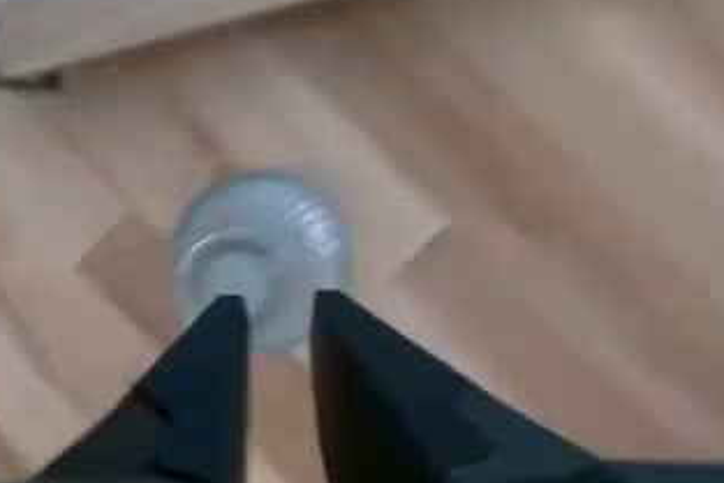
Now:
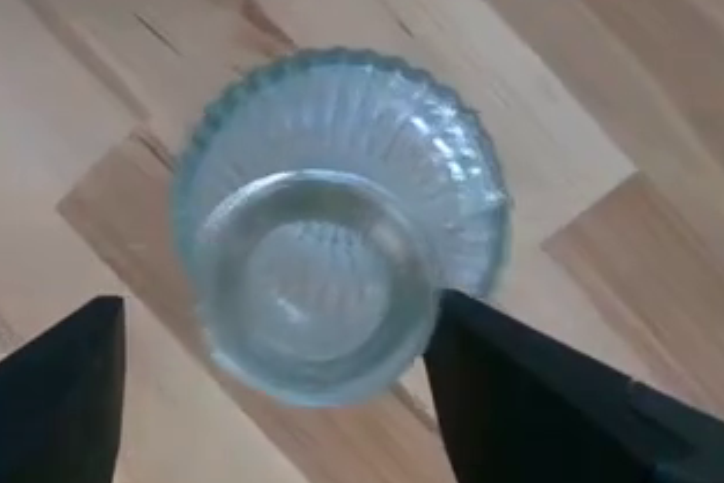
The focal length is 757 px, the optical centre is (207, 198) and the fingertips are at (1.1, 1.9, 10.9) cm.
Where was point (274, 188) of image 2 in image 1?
[216, 239]
